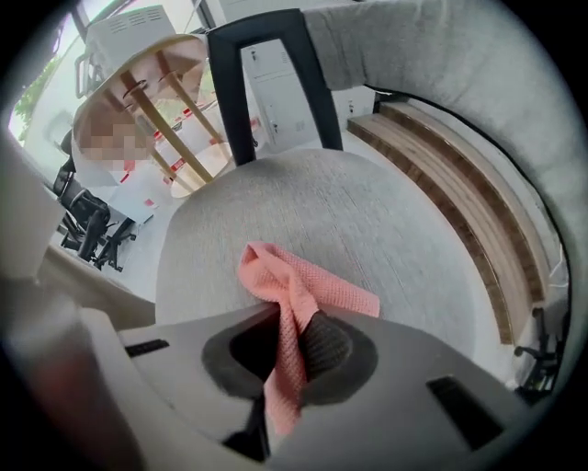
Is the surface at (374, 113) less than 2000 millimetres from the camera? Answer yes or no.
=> Yes.
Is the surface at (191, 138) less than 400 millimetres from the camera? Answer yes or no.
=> No.
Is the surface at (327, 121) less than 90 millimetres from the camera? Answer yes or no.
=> No.
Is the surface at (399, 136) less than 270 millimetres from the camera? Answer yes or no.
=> No.
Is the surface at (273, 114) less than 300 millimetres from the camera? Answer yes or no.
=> No.
